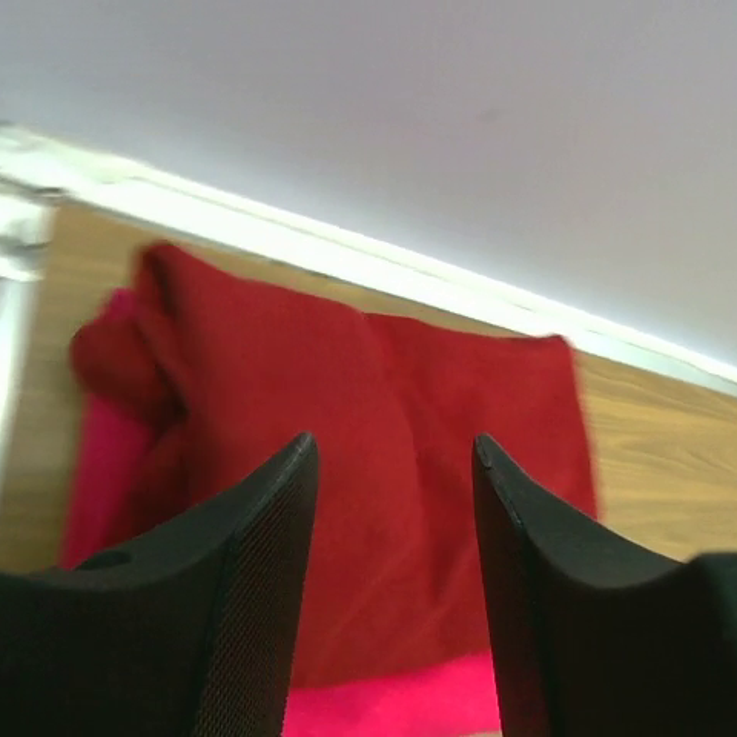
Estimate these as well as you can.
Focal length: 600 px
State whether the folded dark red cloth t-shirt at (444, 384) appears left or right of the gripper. Going by the photo, right.
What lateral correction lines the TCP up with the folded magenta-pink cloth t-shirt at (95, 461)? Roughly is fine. Approximately 12 cm to the left.
